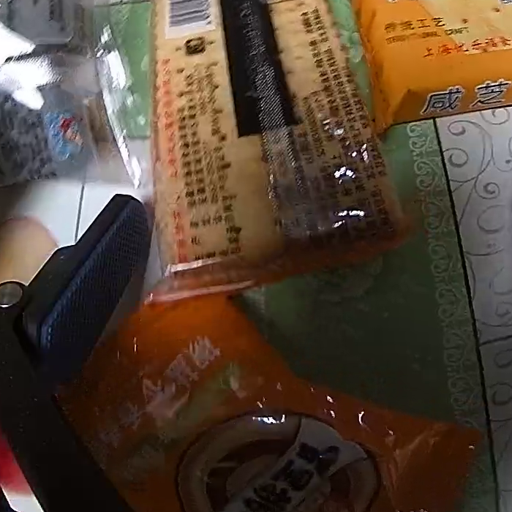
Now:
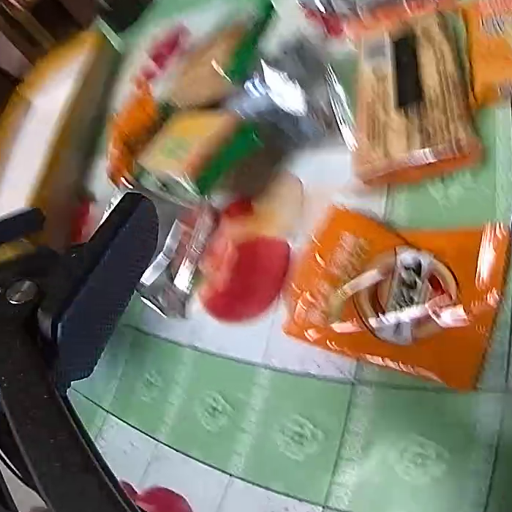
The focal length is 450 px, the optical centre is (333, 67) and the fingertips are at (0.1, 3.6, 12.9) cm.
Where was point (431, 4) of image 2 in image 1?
out of view
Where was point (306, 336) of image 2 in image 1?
out of view
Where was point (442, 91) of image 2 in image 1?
[327, 91]
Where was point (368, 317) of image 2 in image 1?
out of view
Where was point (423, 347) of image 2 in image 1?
out of view
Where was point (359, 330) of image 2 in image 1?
out of view
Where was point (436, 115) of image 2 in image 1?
[318, 138]
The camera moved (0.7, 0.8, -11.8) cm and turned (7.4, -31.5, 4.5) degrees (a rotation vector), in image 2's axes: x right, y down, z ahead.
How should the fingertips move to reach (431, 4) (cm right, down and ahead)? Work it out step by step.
Match in image 1: out of view, so can't triangulate
Estimated depth ≈ 28.1 cm
Right of the camera ≈ 6.2 cm
Down from the camera ≈ -4.1 cm
Offset = (right, down, depth) - fingertips = (6.2, -4.1, 28.1) - (0.1, 3.6, 12.9) = (6.1, -7.7, 15.2) cm
Is that point where the fingertips would close? no
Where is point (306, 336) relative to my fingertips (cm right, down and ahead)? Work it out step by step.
Match in image 1: out of view, so can't triangulate
Estimated depth ≈ 16.9 cm
Right of the camera ≈ -1.2 cm
Down from the camera ≈ 11.6 cm
Offset = (right, down, depth) - fingertips = (-1.2, 11.6, 16.9) - (0.1, 3.6, 12.9) = (-1.3, 8.0, 4.0) cm
Is that point where the fingertips would close? no
